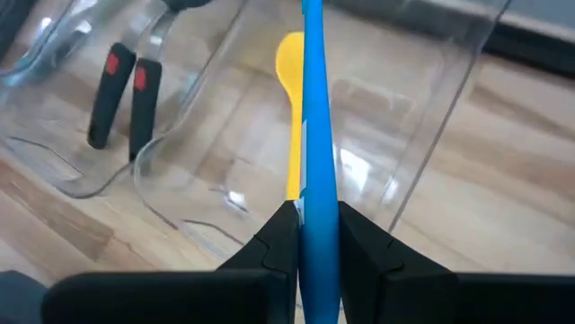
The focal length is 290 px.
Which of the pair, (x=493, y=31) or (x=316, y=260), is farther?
(x=493, y=31)

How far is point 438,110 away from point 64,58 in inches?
17.53

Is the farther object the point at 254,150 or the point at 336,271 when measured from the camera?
the point at 254,150

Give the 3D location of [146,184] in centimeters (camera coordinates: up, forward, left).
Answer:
(-2.2, 31.5, 15.2)

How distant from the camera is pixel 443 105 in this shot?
0.875 feet

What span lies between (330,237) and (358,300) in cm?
1.9

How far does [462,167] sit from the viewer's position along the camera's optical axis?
25.4cm

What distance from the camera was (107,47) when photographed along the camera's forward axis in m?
0.360

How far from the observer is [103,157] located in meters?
0.332

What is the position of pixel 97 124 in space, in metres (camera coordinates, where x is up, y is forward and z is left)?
(0.041, 0.304, 0.199)

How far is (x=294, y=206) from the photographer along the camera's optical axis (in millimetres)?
99

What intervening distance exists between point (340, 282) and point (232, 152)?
0.234 metres

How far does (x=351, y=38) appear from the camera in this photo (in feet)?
0.973

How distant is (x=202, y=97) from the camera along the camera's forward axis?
0.319m

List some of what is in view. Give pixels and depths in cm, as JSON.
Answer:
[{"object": "yellow spoon", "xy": [290, 64], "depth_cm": 28.6}, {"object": "blue spoon", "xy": [314, 99], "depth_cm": 11.4}]

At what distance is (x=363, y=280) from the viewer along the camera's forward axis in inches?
2.71

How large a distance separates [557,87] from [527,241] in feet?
0.443

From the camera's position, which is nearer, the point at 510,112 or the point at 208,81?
the point at 510,112
